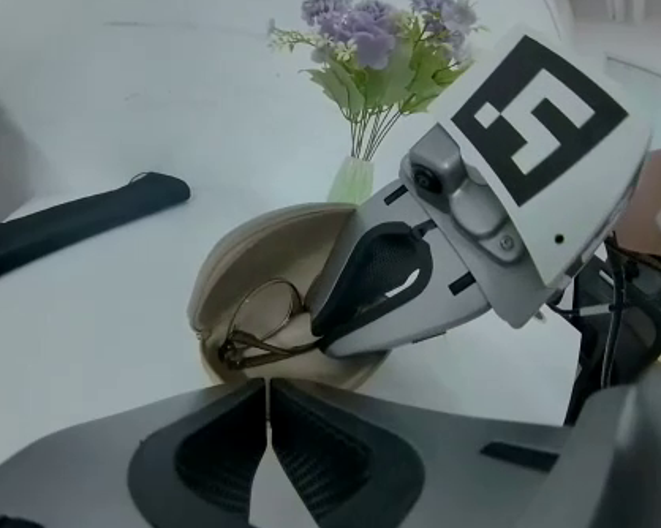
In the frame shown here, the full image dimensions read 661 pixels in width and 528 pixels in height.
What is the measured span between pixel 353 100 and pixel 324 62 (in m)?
0.051

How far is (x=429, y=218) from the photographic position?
0.134 meters

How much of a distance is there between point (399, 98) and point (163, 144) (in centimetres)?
40.3

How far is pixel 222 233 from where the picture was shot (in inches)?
11.90

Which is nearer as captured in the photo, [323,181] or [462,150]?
[462,150]

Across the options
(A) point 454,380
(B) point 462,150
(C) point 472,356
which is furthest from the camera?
(C) point 472,356

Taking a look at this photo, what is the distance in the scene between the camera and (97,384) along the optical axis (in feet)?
0.294

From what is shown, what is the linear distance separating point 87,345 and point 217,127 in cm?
43.4

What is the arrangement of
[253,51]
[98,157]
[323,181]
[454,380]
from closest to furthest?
[454,380] < [98,157] < [253,51] < [323,181]

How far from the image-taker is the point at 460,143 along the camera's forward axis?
3.98 inches

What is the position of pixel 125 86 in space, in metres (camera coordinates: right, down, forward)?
(-0.330, -0.316, 0.252)

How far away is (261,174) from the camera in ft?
1.606

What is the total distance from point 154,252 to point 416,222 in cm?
25.8

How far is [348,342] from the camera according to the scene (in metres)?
0.146

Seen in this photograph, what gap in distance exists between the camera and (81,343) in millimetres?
103

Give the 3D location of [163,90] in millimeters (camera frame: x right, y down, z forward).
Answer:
(-276, -314, 295)

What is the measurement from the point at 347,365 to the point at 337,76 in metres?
0.262

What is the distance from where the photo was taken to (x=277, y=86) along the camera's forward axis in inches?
15.95

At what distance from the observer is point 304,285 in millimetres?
168

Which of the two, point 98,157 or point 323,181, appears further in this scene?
point 323,181

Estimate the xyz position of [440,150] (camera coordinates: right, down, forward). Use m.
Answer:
(0.053, -0.052, 0.106)

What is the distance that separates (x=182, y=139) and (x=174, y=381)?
436 millimetres

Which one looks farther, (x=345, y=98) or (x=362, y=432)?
(x=345, y=98)
